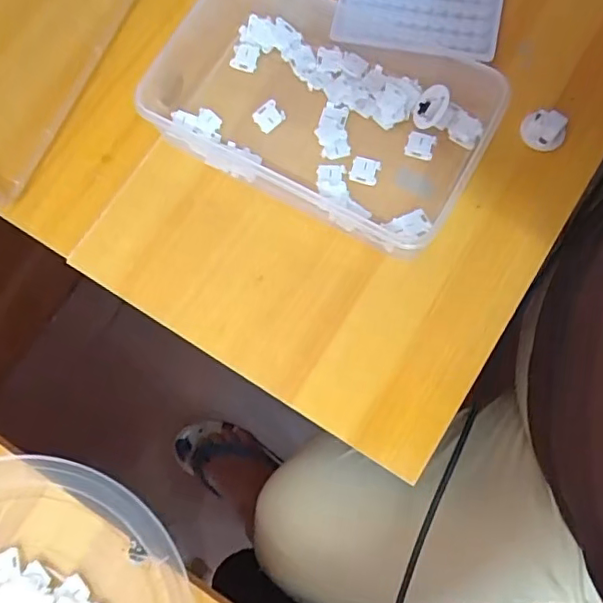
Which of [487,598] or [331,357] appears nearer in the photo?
[331,357]

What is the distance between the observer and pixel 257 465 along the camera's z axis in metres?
0.829

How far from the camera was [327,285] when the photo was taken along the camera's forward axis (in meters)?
0.402

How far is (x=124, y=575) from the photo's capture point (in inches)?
14.24

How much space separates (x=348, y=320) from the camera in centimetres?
39.3

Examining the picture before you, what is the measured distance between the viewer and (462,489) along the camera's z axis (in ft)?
1.454

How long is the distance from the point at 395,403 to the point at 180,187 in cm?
22.9

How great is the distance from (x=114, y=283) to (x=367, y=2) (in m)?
0.299

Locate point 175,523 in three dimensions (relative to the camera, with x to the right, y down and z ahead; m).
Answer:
(-0.188, 0.337, 0.856)

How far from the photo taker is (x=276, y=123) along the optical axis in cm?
43.1

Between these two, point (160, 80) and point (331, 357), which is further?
point (160, 80)

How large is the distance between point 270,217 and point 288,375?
119 millimetres

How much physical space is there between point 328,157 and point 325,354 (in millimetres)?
150

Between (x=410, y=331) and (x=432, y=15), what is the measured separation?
0.259 meters

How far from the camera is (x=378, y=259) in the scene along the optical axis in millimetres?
401

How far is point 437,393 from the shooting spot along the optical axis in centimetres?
37.5

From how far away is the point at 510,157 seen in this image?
0.405 meters

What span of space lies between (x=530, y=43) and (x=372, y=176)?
0.184 meters

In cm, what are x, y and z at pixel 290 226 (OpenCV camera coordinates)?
(-0.7, -5.5, 41.3)

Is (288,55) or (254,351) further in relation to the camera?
(288,55)

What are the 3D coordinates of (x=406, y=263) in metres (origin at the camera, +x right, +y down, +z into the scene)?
(0.078, -0.028, 0.401)
